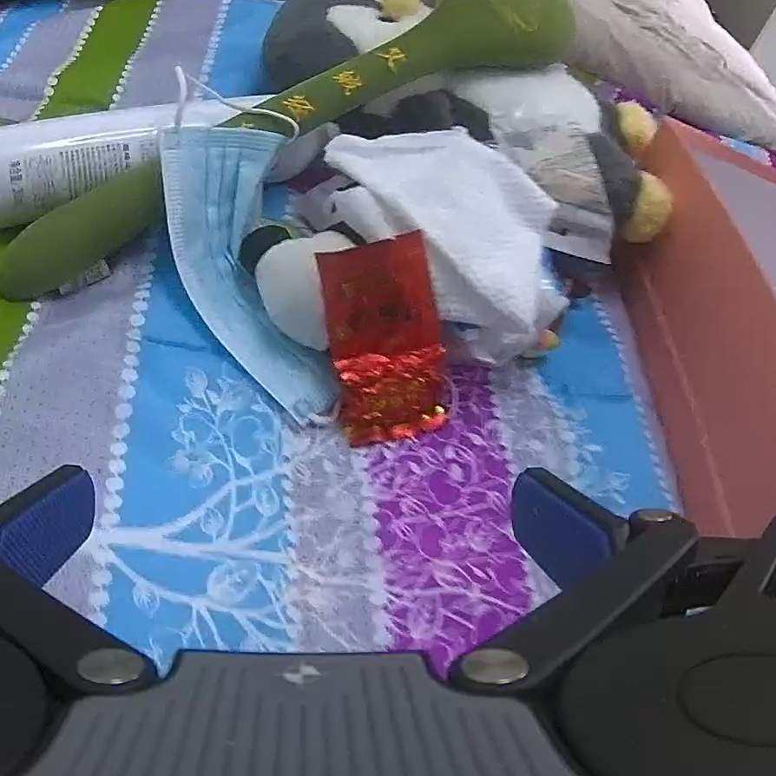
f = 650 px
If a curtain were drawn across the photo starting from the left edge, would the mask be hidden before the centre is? Yes.
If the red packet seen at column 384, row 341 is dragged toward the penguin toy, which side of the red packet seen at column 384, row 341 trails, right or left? Left.
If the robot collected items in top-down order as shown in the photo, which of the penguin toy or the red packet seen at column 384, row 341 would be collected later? The red packet.
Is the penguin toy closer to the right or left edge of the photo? Right.
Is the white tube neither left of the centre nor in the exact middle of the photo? No.
